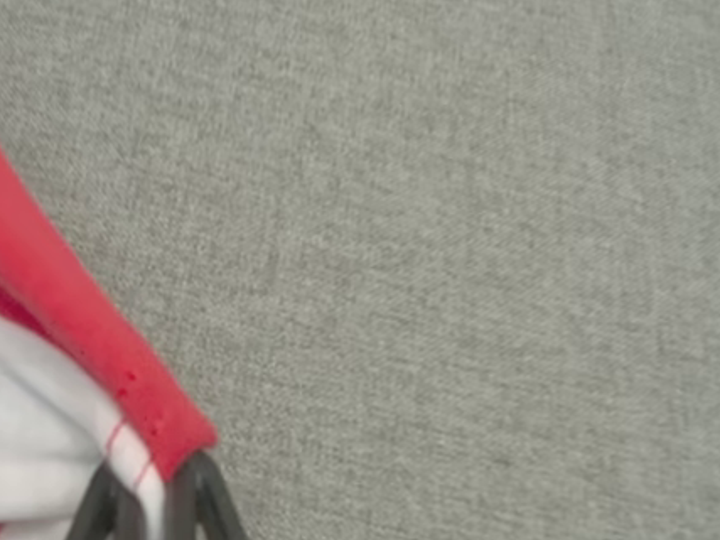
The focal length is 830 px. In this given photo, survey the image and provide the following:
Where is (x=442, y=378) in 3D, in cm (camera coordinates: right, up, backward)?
(1.2, -1.7, -13.7)

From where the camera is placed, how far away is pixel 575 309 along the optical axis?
15.2 cm

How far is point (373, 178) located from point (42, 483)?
8.1cm

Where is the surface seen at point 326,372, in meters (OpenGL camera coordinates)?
(-0.005, -0.016, -0.130)

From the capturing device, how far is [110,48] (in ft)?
0.478

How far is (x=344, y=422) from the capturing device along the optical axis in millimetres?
127

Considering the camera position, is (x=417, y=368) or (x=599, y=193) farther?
(x=599, y=193)

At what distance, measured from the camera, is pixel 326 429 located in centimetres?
12.5

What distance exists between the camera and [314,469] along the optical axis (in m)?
0.122

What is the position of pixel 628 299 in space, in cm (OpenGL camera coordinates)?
(4.4, -0.5, -15.7)

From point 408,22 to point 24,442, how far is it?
4.57 inches

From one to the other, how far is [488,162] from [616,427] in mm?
51

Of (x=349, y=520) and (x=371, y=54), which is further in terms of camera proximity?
(x=371, y=54)

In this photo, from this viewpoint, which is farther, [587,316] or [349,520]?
[587,316]

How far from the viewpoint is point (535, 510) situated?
0.431 feet

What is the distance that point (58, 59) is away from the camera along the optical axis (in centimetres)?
14.1

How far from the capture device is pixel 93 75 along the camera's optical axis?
0.141 metres

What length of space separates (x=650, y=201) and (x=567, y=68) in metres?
0.032

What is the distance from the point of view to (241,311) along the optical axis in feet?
0.424

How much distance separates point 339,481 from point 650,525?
0.048 m
